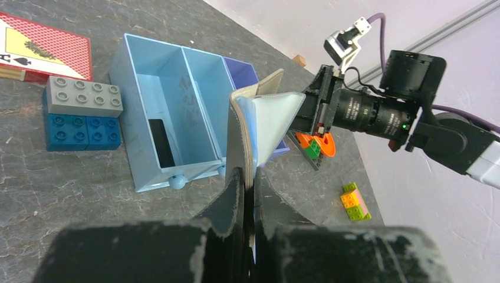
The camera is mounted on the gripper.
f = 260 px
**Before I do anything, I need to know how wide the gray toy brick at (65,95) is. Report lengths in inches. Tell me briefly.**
Maybe 1.4 in.

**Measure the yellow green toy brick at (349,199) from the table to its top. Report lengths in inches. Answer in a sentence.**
It's 1.2 in tall.

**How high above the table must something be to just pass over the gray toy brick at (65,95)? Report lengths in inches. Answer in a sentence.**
Its top is 1.6 in up.

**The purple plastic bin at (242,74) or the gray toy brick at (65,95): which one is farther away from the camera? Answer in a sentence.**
It's the purple plastic bin.

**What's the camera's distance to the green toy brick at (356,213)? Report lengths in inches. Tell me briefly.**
Maybe 23.9 in.

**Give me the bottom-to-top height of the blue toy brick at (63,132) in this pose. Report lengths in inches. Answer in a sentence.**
It stands 1.0 in high.

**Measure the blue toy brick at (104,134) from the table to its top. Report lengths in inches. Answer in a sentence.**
It's 1.0 in tall.

